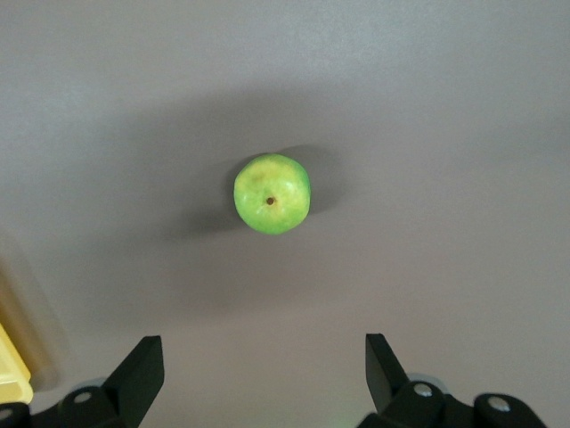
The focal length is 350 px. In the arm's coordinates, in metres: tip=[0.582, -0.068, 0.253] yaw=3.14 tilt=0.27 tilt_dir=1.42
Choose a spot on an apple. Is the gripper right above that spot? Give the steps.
Apple: at (272, 193)
Where the gripper would land: (281, 205)
Offset right in the image ≈ -0.008 m
Offset up in the image ≈ 0.012 m
Image right, in the arm's axes = (cos(yaw), sin(yaw)) = (cos(3.14), sin(3.14)) = (-1.000, 0.002)
Image up, in the arm's axes = (-sin(yaw), cos(yaw)) = (-0.002, -1.000)
Move = offset right · image right + offset up · image up = -0.008 · (-1.000, 0.002) + 0.012 · (-0.002, -1.000) = (0.008, -0.012) m
Target = tip + move = (0.582, -0.068) + (0.008, -0.012) = (0.590, -0.080) m
Distance to move = √(0.008² + (-0.012)²) = 0.014 m
Lined up (within 0.02 m)? 0.014 < 0.02, so yes
